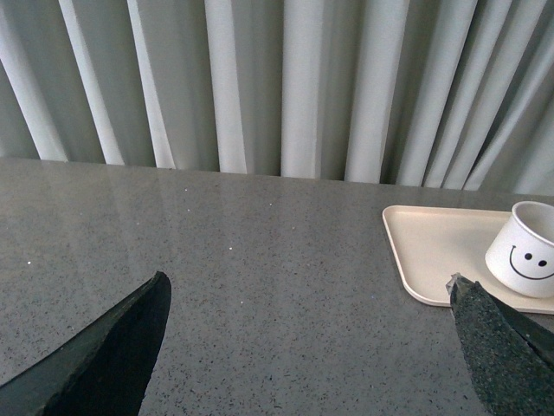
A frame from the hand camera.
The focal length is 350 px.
Prompt: How far is the spot at 63,172 from me, looking through this camera?
Response: 715 mm

Prompt: From where the camera stands, is the spot at 70,341 or the spot at 214,202 closer?
Response: the spot at 70,341

Prompt: In terms of distance to the camera, which is greater: the spot at 200,226 or the spot at 244,121?
Response: the spot at 244,121

